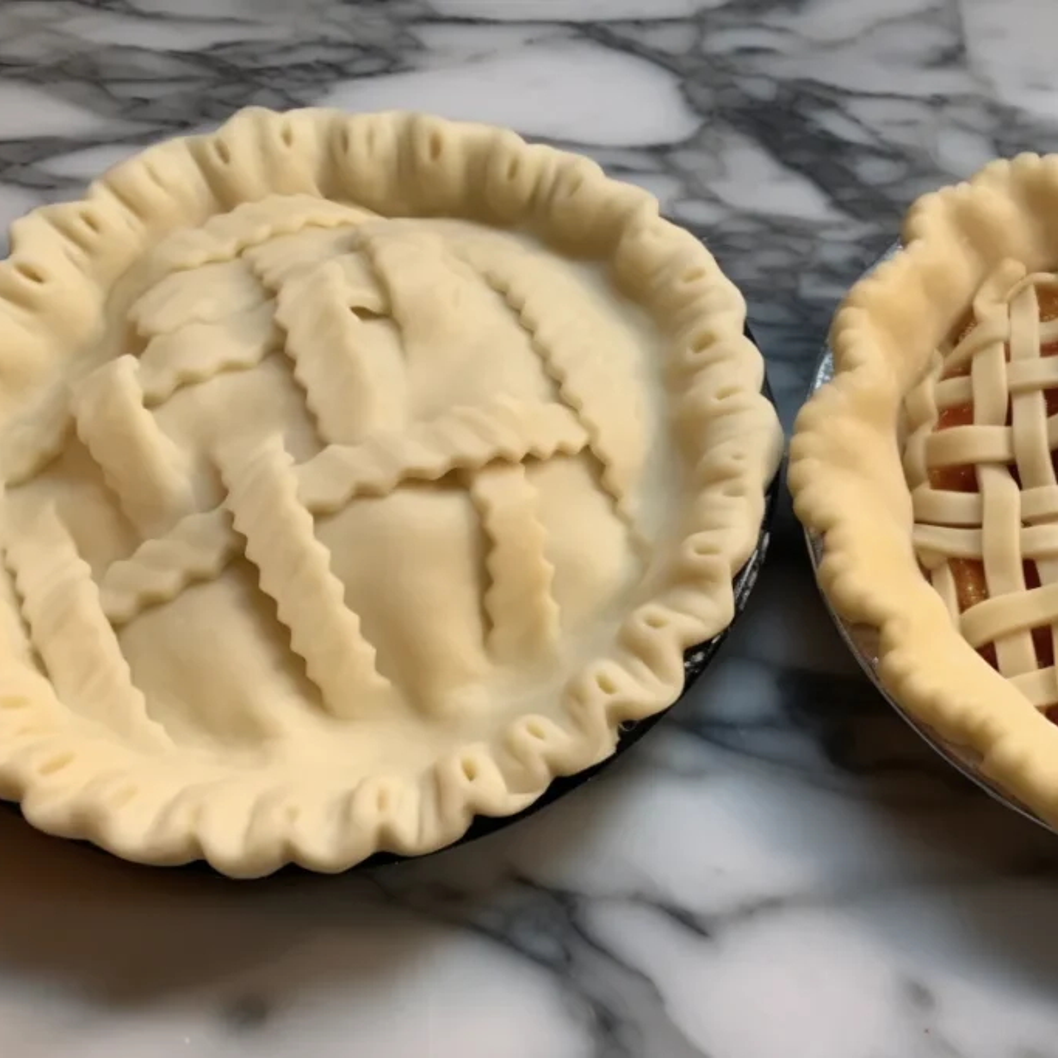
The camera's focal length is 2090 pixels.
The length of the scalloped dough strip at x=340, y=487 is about 0.15 m.
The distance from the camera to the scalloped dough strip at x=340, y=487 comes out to 0.64 m.
